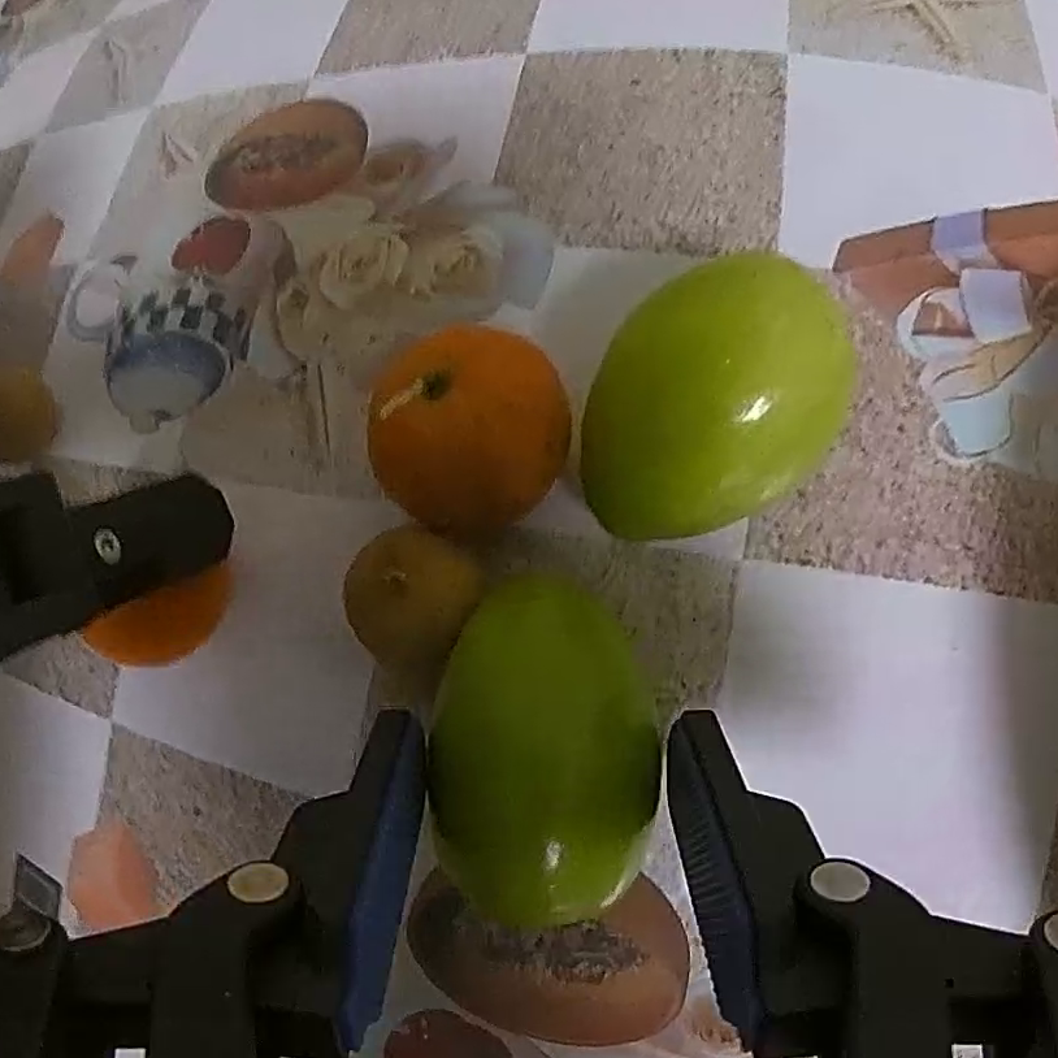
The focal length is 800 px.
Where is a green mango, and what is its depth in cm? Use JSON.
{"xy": [546, 718], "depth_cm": 11.3}
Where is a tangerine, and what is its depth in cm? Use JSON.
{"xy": [467, 413], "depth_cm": 13.1}
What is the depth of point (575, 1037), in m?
0.126
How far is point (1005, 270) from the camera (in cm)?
13.9
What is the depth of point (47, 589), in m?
0.075
